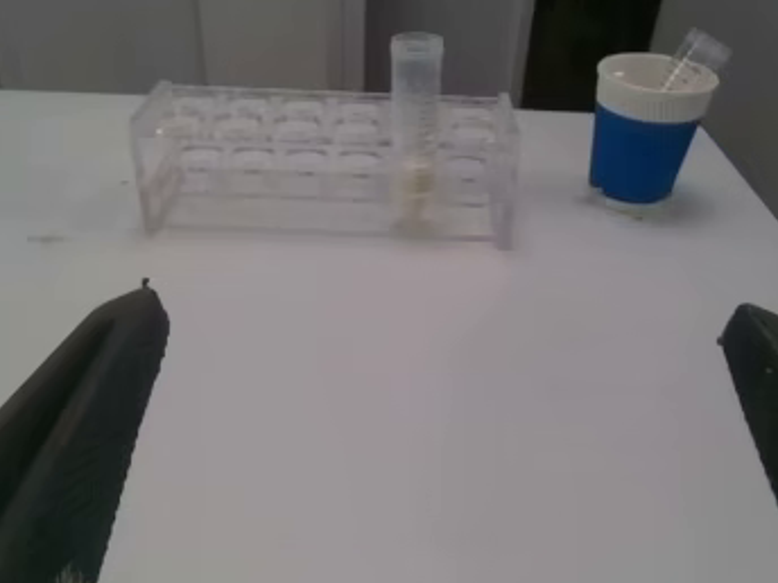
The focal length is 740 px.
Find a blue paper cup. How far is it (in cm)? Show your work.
Position in the image: (647, 118)
Endpoints: (648, 202), (659, 55)
Apparent span = √((659 − 648)² + (202 − 55)²) = 147 px
Actual span ≈ 10.1 cm
Distance = focal length × actual span / apparent span = 740 × 10.1 / 147 = 50.8 cm
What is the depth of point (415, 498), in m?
0.318
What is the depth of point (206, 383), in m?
0.370
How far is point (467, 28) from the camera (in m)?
1.203
